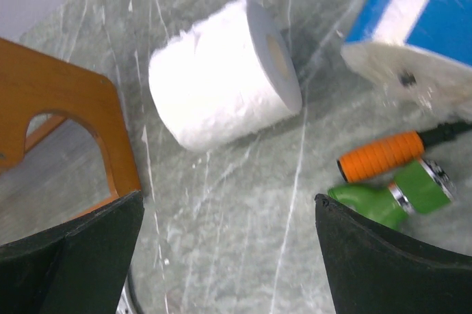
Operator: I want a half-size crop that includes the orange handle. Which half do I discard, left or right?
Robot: left
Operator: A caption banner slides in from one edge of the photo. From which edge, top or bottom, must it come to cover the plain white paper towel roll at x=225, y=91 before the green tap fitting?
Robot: top
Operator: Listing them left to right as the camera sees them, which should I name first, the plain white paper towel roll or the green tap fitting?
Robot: the plain white paper towel roll
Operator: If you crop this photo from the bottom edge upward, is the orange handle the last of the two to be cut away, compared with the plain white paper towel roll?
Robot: no
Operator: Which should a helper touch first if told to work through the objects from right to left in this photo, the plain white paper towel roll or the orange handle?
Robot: the orange handle
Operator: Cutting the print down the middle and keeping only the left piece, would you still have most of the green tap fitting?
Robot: no
